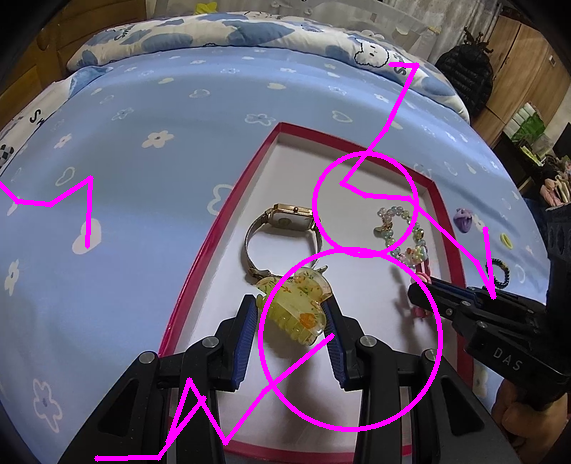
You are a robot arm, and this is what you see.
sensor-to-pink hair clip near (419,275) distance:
153 millimeters.
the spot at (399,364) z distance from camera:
66 millimeters.
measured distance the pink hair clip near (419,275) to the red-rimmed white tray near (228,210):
155 millimeters.
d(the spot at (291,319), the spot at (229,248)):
77 millimeters.
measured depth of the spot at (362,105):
375 millimeters.
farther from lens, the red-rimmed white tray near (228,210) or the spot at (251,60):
The spot at (251,60).
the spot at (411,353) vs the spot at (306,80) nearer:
The spot at (411,353).
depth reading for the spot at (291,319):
107 millimeters.
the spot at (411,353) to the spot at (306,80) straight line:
531 millimeters.
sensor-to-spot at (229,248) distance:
158 millimeters.
